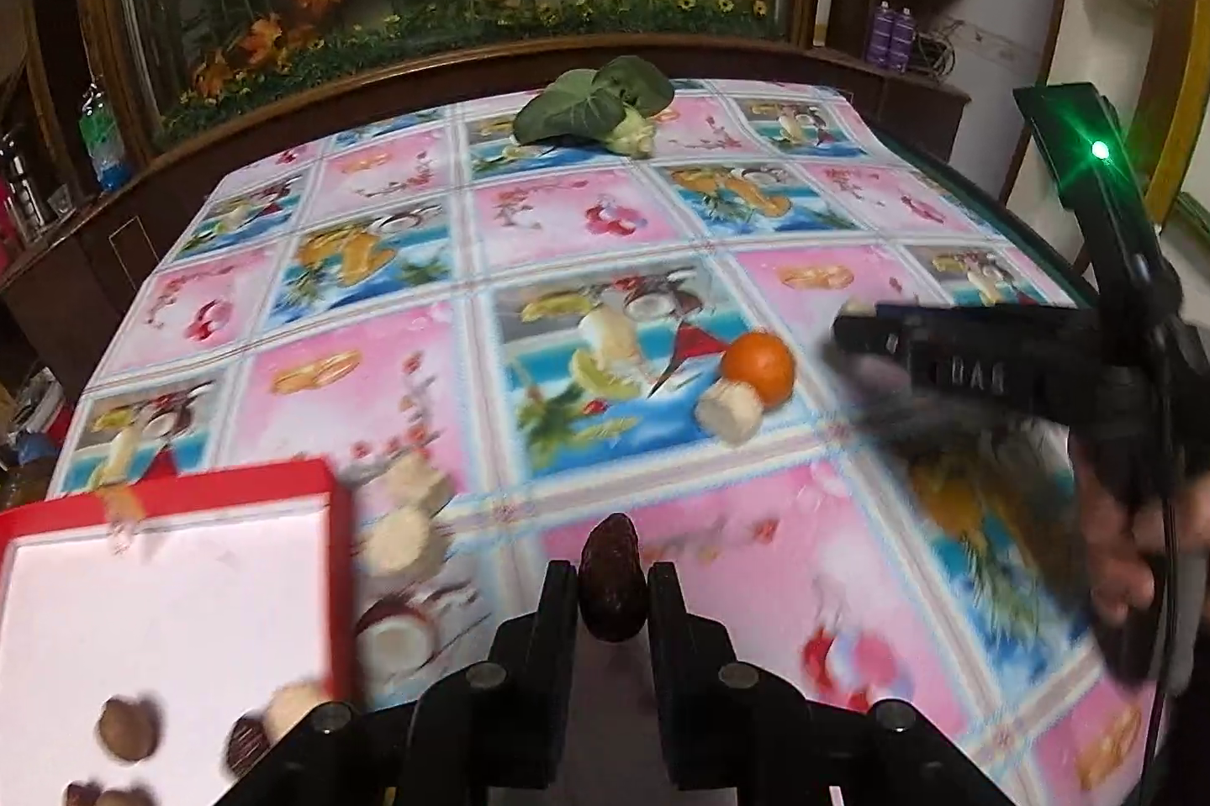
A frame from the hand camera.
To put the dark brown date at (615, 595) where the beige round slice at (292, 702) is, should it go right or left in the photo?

left

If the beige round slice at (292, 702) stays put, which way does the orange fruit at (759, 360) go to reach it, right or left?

left

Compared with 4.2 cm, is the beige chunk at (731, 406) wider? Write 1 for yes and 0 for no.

0

